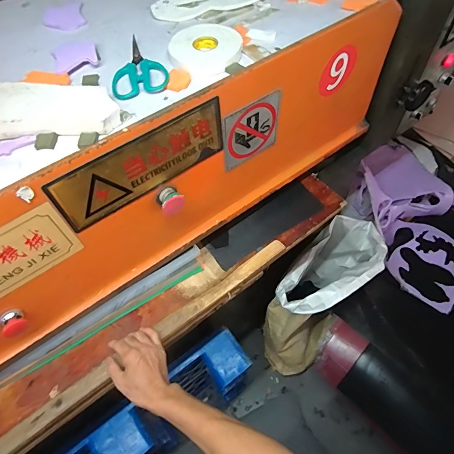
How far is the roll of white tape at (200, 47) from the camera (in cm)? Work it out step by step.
Edge pixels: (167, 48), (242, 48)
Actual size ≈ 12.0 cm
Apparent size = 242 - 167 = 75 px
Focal length ≈ 350 px
Distance = focal length × actual size / apparent size = 350 × 12.0 / 75 = 56.0 cm
